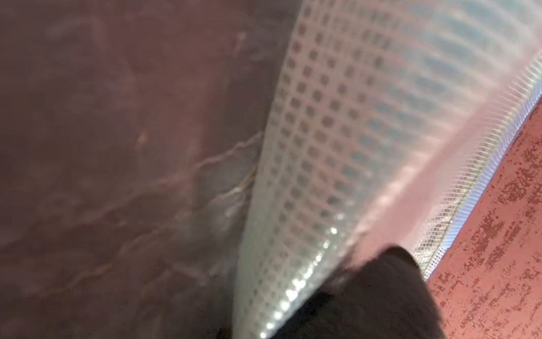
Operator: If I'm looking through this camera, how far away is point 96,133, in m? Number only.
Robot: 0.041
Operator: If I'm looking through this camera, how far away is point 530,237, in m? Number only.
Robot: 0.539
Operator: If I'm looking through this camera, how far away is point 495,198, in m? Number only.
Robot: 0.557
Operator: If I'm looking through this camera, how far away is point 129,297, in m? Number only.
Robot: 0.061
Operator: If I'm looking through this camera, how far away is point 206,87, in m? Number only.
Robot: 0.051
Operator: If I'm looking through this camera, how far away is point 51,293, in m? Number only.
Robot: 0.048
